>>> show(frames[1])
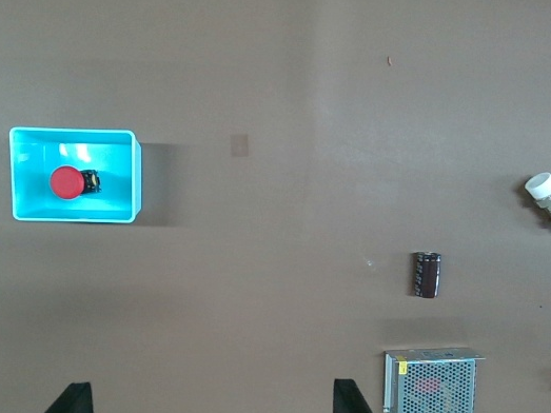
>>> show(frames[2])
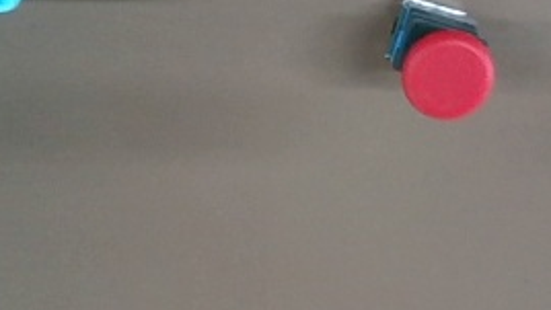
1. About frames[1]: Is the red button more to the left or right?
left
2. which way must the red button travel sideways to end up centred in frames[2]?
left
